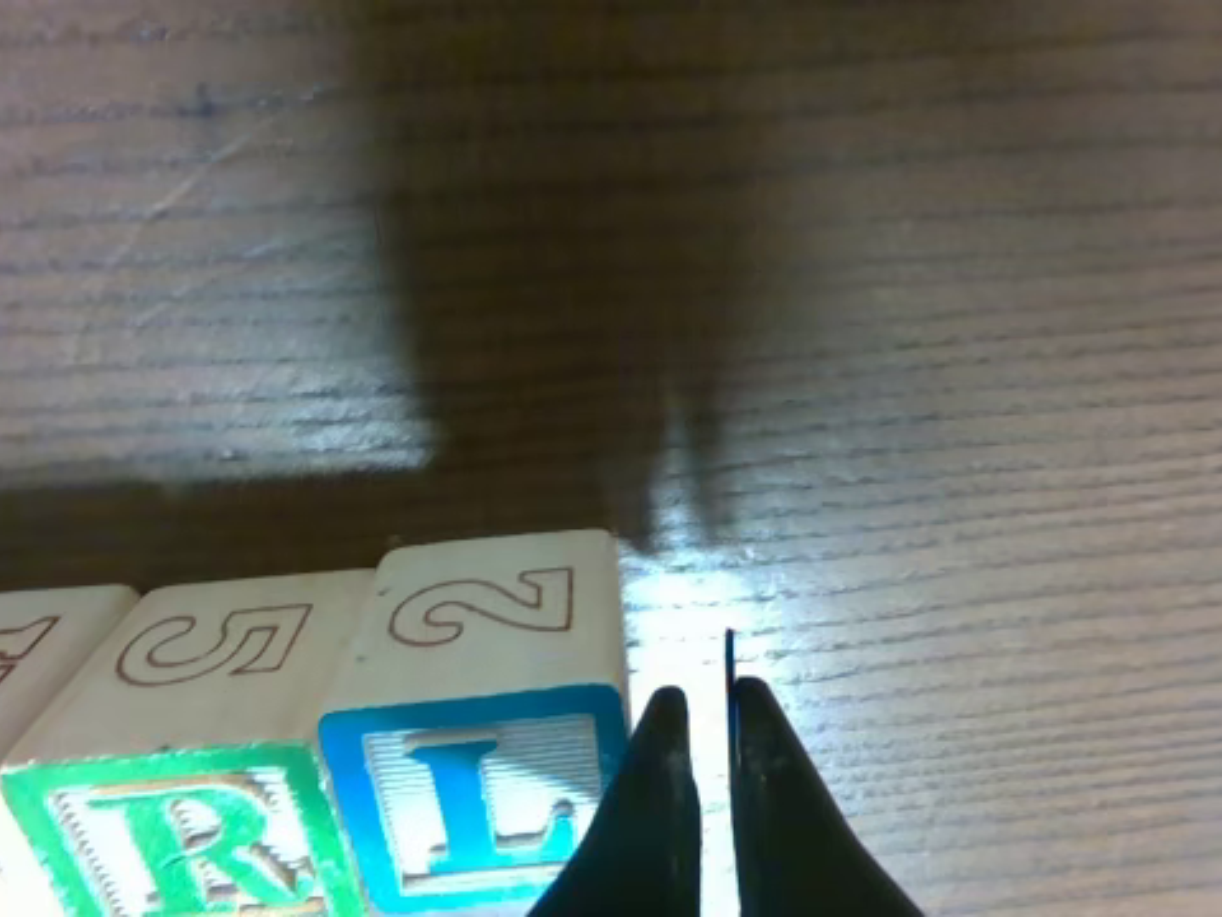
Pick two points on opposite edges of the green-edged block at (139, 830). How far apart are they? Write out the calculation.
Physical size ≈ 3.0 cm
Edges: (24, 830), (337, 830)
Size in pixels = 337 − 24 = 313 px
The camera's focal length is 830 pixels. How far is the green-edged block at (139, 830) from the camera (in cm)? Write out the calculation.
Distance = focal length × physical size / size in pixels = 830 × 3.0 / 313 = 8.0 cm
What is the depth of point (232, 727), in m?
0.082
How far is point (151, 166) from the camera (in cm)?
8.5
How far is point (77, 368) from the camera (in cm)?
9.2
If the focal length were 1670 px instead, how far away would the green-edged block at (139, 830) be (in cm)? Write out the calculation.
Distance = focal length × physical size / size in pixels = 1670 × 3.0 / 313 = 16.0 cm
